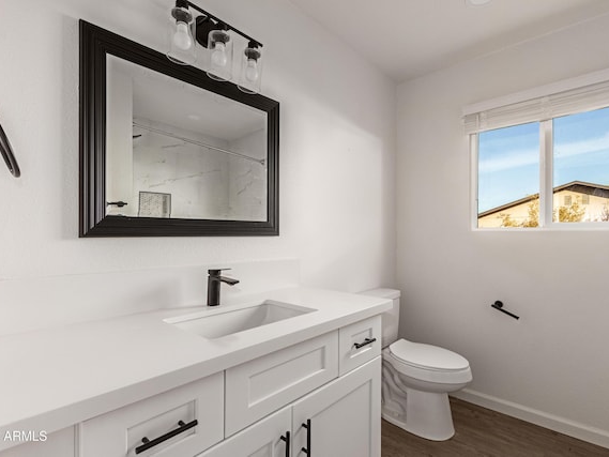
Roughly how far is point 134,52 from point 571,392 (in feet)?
9.19

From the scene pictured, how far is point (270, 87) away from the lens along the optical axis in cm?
165

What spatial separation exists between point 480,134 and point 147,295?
2339 mm

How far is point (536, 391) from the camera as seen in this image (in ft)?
6.52

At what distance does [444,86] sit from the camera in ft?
7.86

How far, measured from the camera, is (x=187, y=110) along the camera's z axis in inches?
52.6

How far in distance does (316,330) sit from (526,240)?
1.74m

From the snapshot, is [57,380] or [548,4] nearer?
[57,380]

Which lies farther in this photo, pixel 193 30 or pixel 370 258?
pixel 370 258

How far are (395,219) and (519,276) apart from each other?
0.96 metres

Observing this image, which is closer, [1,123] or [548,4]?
[1,123]

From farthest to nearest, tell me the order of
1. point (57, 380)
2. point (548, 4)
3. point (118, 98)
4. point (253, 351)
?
point (548, 4), point (118, 98), point (253, 351), point (57, 380)

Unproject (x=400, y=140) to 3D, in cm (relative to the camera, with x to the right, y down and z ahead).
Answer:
(79, -72, 264)

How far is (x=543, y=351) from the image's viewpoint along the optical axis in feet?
6.47

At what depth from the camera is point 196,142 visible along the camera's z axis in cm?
136

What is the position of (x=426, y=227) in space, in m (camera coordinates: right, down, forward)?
(0.95, -0.01, 2.48)

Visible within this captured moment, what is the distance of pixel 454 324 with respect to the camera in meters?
2.33

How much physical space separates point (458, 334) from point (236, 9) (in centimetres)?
242

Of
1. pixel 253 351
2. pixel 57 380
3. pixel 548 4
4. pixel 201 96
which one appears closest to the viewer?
pixel 57 380

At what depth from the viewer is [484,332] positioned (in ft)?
7.20

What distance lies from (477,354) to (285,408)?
1.83 m

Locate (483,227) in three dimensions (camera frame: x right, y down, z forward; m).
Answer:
(1.28, -0.01, 2.28)

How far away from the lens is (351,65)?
86.0 inches
